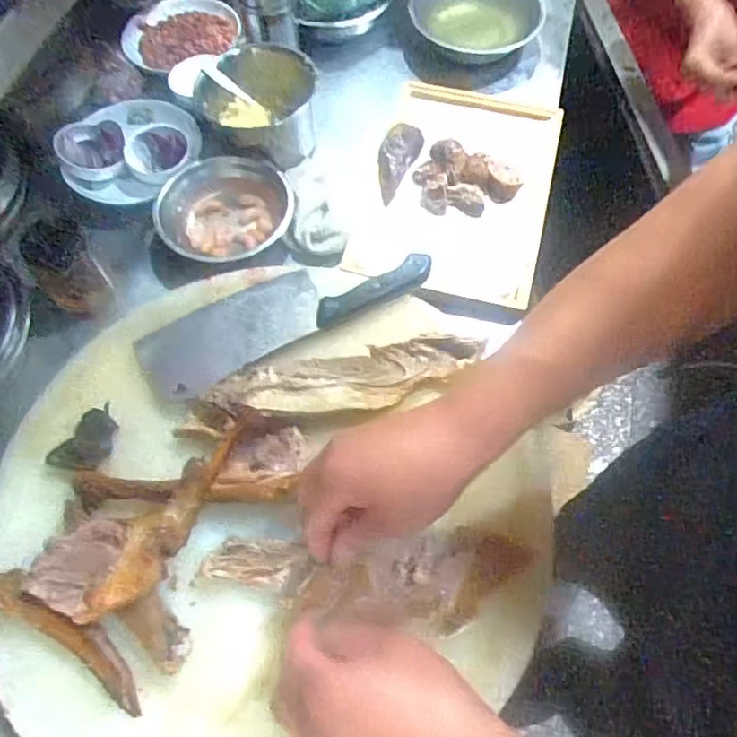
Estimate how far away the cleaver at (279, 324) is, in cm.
57.3
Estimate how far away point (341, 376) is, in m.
0.510
